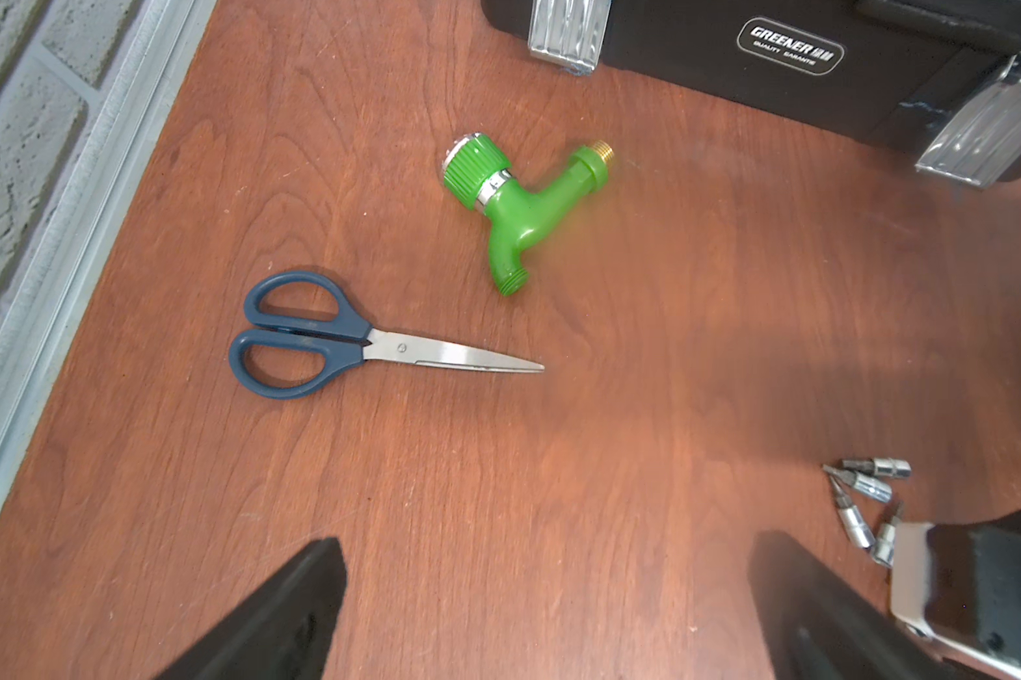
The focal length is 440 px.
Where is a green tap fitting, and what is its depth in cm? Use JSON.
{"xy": [524, 215], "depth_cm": 25.1}
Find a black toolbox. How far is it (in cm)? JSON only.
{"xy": [923, 25], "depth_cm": 21.9}
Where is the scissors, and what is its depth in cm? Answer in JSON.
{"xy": [342, 340], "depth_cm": 24.5}
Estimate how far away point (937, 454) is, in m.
0.25
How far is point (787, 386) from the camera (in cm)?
25.7
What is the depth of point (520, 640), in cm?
21.2
